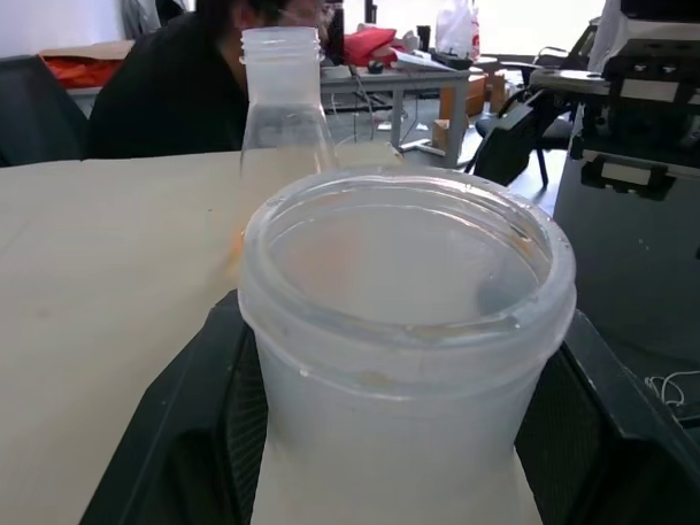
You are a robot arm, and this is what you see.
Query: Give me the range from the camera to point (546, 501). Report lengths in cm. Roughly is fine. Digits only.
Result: 7
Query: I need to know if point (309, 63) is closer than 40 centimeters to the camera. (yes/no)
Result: Yes.
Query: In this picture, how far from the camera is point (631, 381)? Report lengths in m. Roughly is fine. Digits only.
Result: 0.06
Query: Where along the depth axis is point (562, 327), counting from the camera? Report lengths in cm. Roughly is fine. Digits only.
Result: 6
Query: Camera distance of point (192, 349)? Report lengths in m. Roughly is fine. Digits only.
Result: 0.07
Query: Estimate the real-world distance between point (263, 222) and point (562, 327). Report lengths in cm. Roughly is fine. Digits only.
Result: 5
